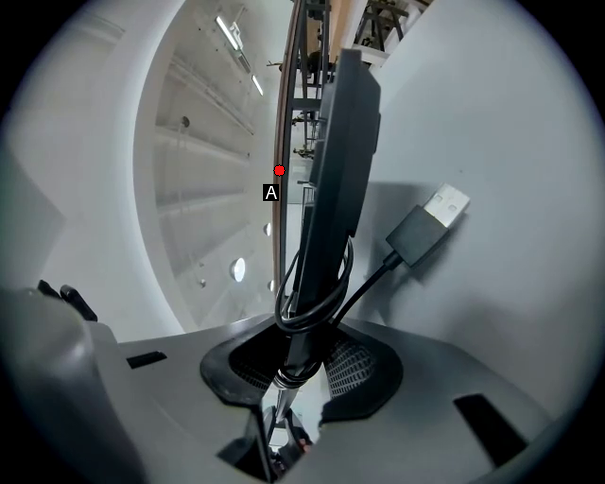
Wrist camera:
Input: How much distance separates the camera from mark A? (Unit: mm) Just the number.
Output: 711
